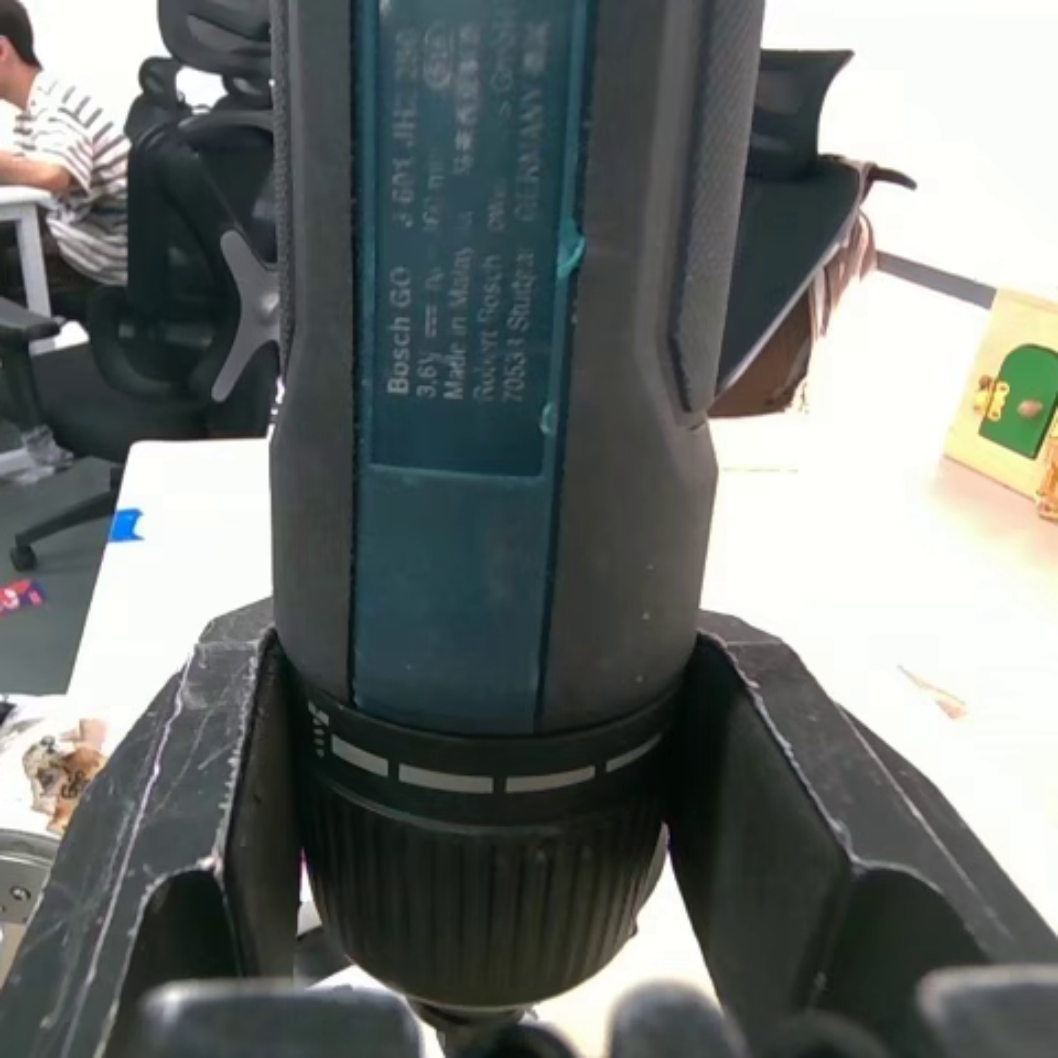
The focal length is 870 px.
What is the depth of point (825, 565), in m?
0.521
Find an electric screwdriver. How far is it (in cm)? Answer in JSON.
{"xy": [510, 175], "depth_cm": 5.8}
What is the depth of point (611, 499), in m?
0.063
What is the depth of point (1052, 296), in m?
0.583
